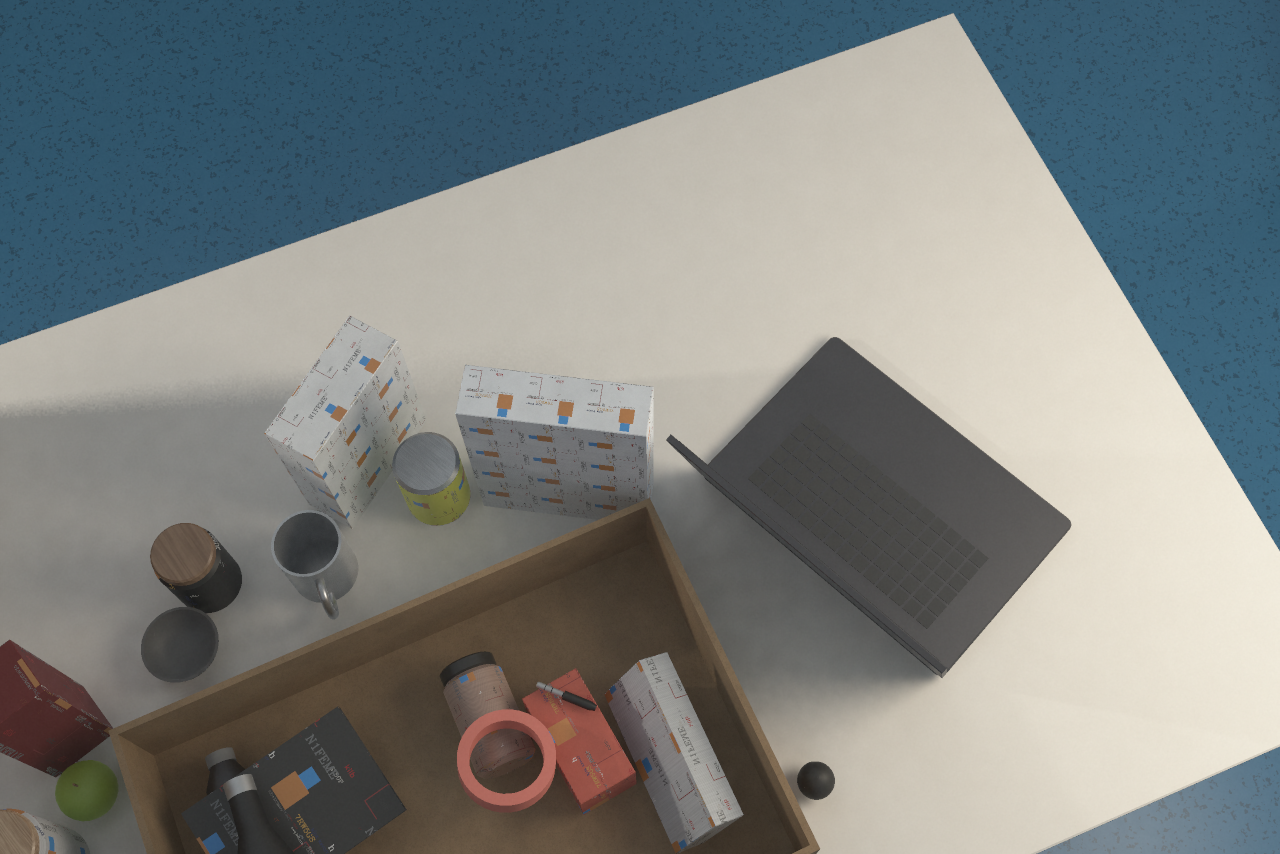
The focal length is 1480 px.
Tell me how far into the scene the jar at column 478, row 698 sits, measured from the camera. The depth is 1.55 m.
Where along the depth axis is the box at column 582, row 744, counting from the camera? It's about 1.52 m away.
In the actual world, the plug at column 568, row 697 is how far from the box at column 582, row 744? roughly 0.05 m
need distance the jar at column 478, row 698 to the laptop at column 886, row 503 Straight line: 0.51 m.
So how far away from us is the spot at column 947, row 738 in this picture? Its depth is about 1.60 m.
Depth estimate for the plug at column 568, row 697, please. Maybe 1.53 m.
